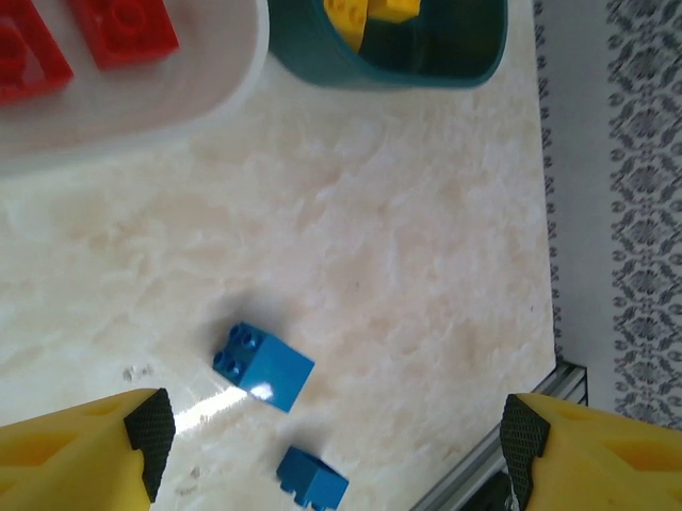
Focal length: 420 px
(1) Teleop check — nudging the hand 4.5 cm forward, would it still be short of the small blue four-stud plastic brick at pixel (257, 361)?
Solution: Yes.
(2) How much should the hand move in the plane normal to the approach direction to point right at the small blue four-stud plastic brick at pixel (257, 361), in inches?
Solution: You'd move 1.6 in left and 2.8 in down.
